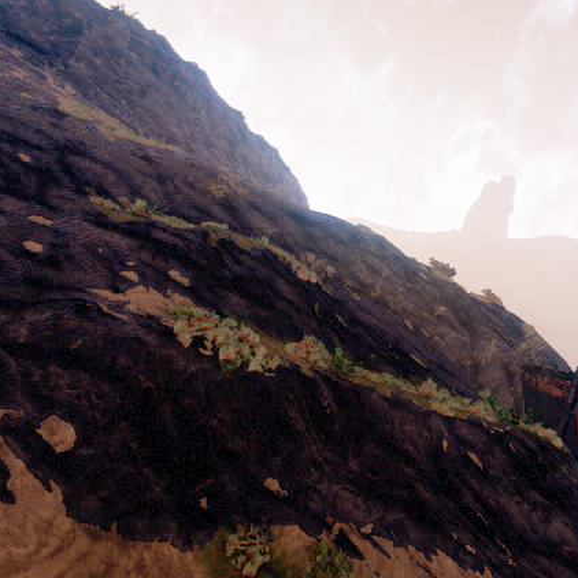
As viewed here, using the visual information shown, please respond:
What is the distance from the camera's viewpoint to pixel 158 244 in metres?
10.0

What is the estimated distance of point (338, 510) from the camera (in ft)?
18.9

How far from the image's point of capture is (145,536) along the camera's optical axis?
177 inches

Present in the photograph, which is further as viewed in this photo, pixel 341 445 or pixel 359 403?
pixel 359 403

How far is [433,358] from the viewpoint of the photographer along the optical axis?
498 inches

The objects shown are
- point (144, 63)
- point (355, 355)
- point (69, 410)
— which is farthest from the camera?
point (144, 63)

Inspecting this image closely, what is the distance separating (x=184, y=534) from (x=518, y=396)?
46.5 ft

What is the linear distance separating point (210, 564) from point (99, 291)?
4.89 metres

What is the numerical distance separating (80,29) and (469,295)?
2919cm

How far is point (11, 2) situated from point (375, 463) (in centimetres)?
3416

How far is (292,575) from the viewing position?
15.1ft

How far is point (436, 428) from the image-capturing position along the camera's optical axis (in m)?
7.83

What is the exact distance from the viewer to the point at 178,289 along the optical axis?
8.88 metres

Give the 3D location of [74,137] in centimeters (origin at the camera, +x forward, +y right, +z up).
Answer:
(1416, -644, 457)

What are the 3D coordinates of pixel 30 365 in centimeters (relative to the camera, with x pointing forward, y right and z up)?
(575, -318, -96)

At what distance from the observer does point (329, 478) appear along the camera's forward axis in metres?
6.21

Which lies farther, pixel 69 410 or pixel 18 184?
pixel 18 184

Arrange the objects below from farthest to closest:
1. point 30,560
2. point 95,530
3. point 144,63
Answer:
1. point 144,63
2. point 95,530
3. point 30,560

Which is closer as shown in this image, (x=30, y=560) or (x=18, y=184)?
(x=30, y=560)

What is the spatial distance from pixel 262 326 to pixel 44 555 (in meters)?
5.68

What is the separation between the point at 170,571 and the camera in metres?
4.24

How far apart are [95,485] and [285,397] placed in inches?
113

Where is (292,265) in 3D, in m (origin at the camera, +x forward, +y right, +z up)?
(12.13, 0.15, 0.64)
